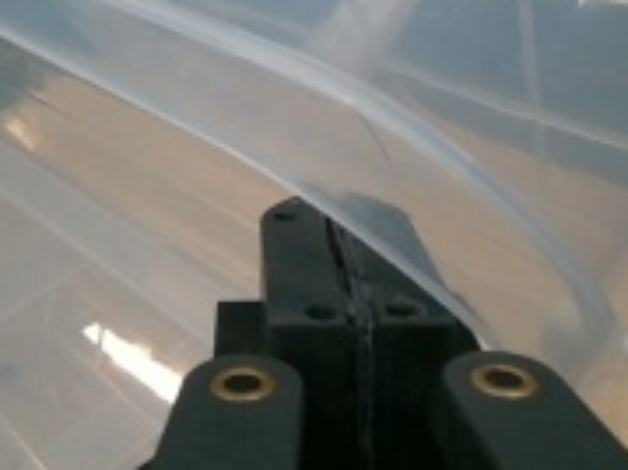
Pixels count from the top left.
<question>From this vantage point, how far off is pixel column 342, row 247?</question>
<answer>About 10.3 cm</answer>
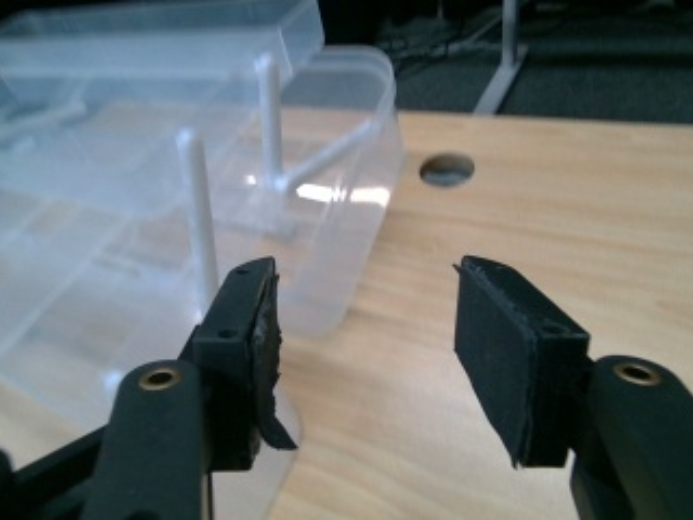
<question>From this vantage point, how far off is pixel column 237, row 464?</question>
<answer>About 7.8 cm</answer>
